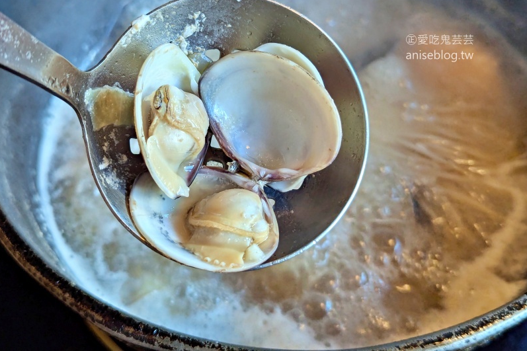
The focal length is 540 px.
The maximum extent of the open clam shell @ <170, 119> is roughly 47 millimetres.
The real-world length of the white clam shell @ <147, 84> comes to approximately 47 millimetres.
